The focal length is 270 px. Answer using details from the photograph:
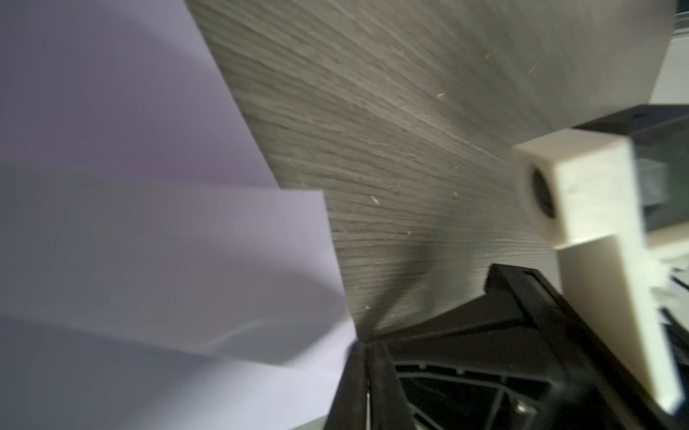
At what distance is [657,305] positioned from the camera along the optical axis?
80mm

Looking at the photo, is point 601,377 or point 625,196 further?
point 601,377

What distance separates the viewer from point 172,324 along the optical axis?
0.264 ft

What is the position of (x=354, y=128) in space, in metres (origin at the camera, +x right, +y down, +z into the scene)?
(0.004, -0.030, 0.098)

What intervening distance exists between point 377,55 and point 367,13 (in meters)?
0.012

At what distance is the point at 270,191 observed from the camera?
86 millimetres

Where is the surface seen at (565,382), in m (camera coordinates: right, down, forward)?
(0.076, 0.054, 0.086)

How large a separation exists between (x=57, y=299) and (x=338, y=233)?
7.5 cm

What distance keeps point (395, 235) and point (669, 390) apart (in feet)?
0.334

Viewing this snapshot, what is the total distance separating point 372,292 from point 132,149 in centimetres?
10.1

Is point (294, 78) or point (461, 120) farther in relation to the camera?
point (461, 120)

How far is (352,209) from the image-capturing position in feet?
0.352

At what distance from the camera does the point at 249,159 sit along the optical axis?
0.080 metres

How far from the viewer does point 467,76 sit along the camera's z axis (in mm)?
127

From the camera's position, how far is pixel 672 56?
46.2cm

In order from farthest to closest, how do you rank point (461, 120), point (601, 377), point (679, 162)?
1. point (461, 120)
2. point (601, 377)
3. point (679, 162)

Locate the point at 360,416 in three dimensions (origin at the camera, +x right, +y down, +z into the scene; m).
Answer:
(0.004, 0.044, 0.063)

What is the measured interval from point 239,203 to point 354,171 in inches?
1.68

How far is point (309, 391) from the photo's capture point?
0.119m

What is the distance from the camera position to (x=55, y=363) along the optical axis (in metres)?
0.069

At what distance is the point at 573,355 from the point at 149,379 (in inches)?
5.54

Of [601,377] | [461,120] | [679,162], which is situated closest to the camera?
[679,162]
